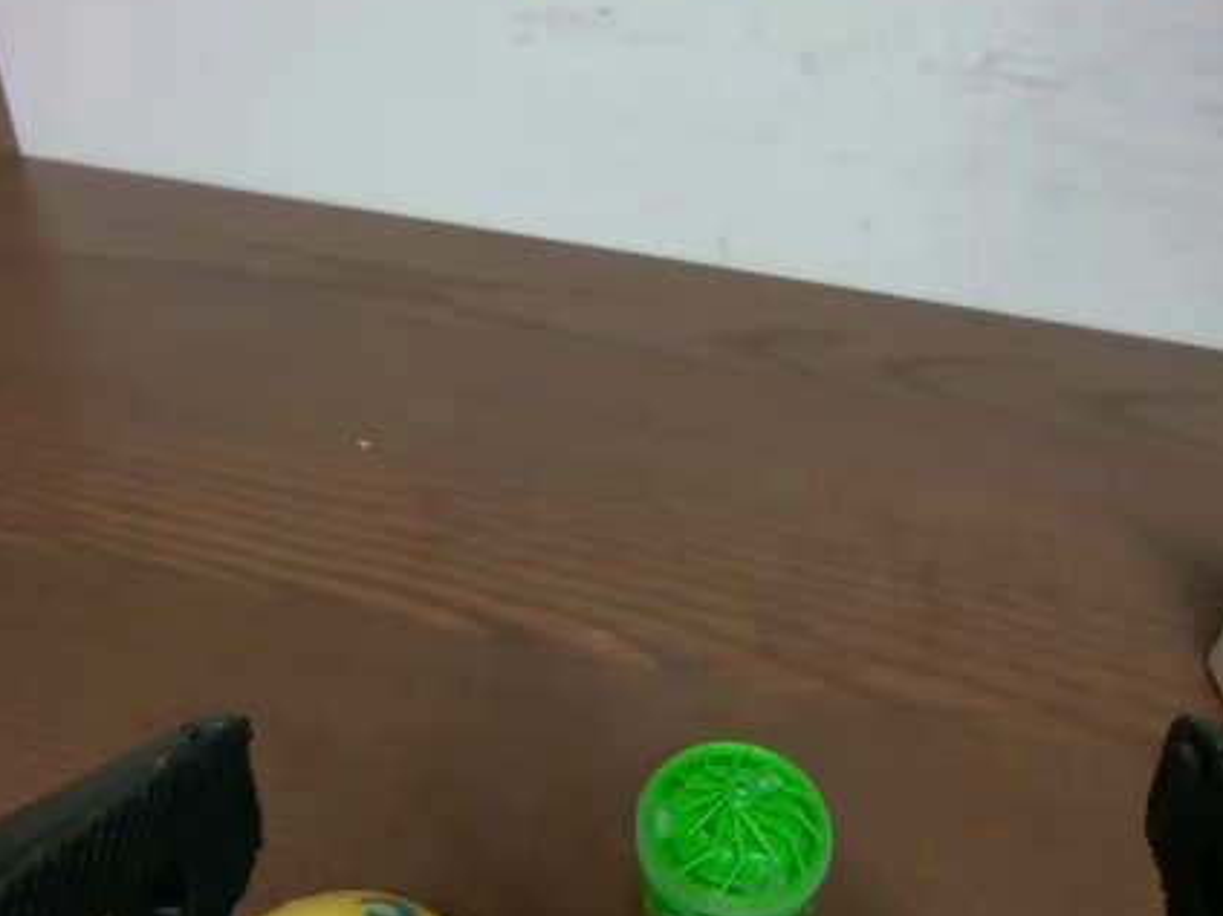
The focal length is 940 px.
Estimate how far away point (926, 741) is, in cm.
30.7
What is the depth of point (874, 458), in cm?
44.4
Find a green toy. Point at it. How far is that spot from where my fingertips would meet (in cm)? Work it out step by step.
Where the fingertips would meet: pixel (683, 768), depth ≈ 9.5 cm
Green toy: pixel (732, 824), depth ≈ 23.9 cm
Forward = object depth − fingertip depth = 23.9 − 9.5 = 14.4 cm
Right of the fingertips ≈ 1.1 cm
Down from the fingertips ≈ 6.6 cm
Total distance = √(forward² + right² + down²) = √(14.4² + 1.1² + 6.6²) = 15.9 cm
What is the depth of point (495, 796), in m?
0.272
